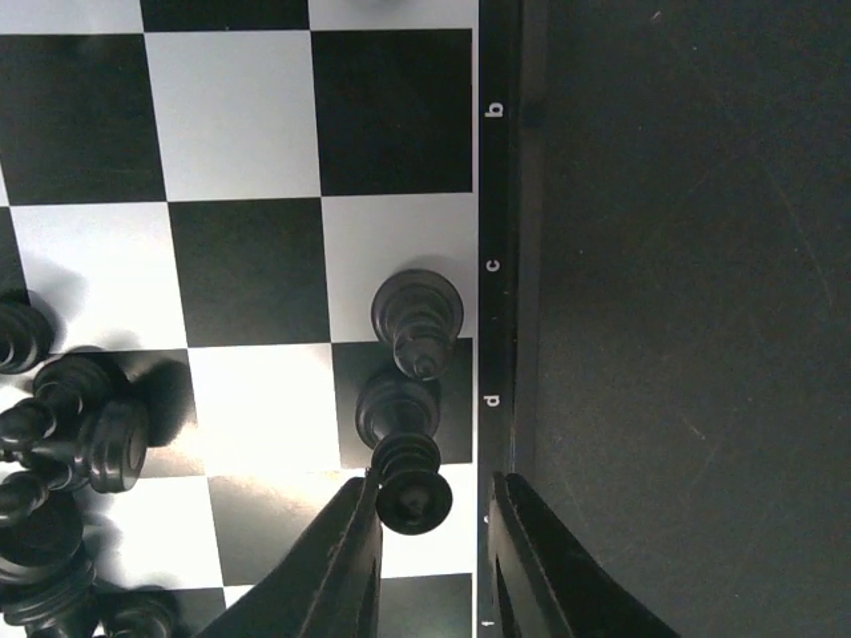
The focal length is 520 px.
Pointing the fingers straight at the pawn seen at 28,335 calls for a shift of 3.3 inches left and 0.9 inches up.
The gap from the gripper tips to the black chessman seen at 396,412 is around 0.8 inches.
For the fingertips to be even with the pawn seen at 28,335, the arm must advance 0.8 inches.
